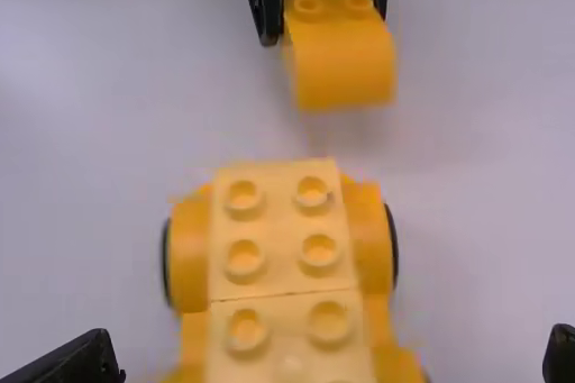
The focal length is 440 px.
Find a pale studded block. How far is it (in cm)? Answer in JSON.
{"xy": [290, 375], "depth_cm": 8.2}
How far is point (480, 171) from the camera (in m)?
0.167
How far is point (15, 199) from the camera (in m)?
0.151
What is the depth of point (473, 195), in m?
0.160
